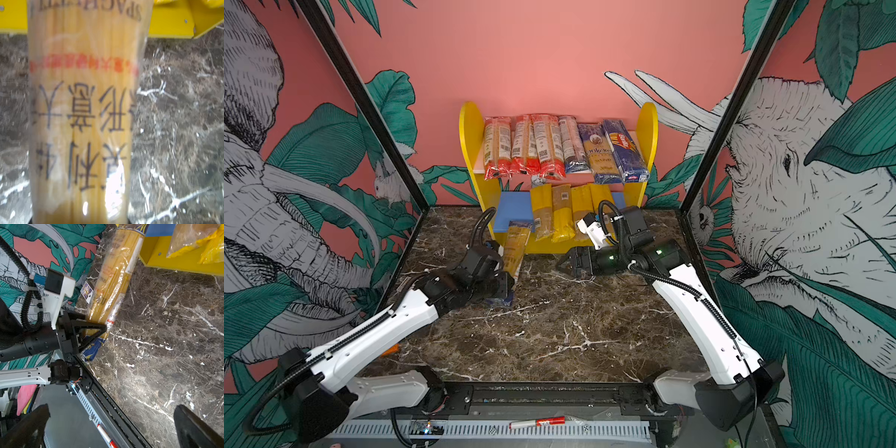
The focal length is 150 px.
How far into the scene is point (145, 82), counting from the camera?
About 36.3cm.
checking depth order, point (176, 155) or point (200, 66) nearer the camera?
Point (176, 155).
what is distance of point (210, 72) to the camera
About 46.4cm.
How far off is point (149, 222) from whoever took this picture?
About 30.8cm.
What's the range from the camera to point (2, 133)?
About 21.4cm.
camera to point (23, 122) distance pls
About 23.2cm.
